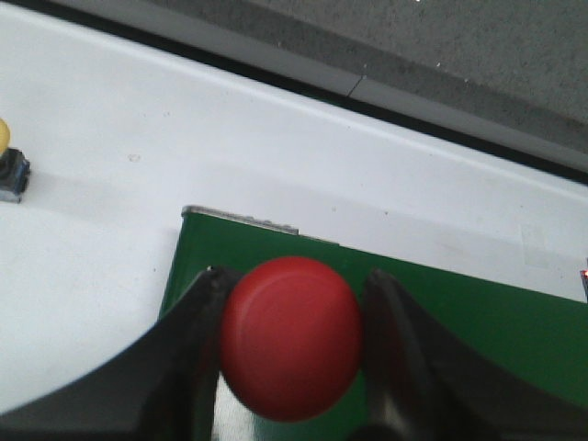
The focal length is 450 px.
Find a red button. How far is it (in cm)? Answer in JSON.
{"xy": [290, 333], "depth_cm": 10.8}
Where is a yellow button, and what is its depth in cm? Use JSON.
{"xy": [5, 132], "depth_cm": 27.7}
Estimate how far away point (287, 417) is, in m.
0.105
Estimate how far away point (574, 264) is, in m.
0.481
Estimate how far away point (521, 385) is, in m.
0.070
